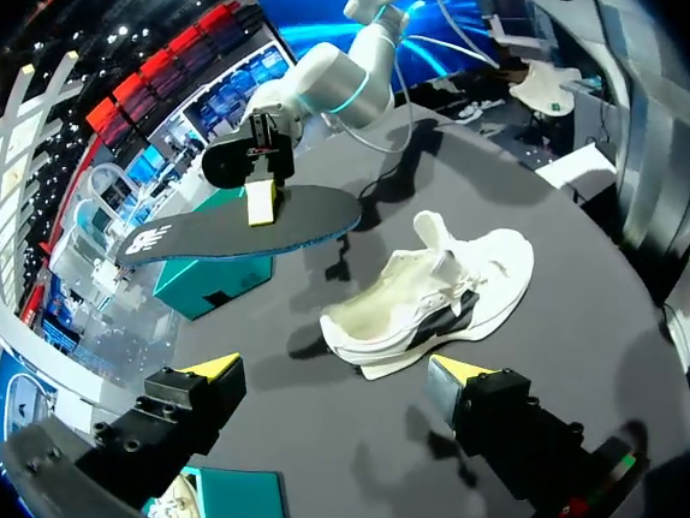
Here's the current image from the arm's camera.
The shoe @ [440, 296] — depth? Reply in plain English.
The camera is 236 mm from the shoe @ [440, 296].
Between point [343, 207] and point [451, 189], which is nearer the lens? Reply in plain English.
Pretty sure it's point [343, 207].
Under 900 mm from the camera, point [392, 201]? (yes/no)
yes
Please report the distance between the lens and the insole @ [242, 227]. Reply in plain English.
The insole @ [242, 227] sits about 202 mm away.
depth of point [237, 90]
Reply in plain English.
Estimated at 4514 mm.
i need the depth for point [408, 329]
Reply in plain English.
I'd estimate 244 mm.
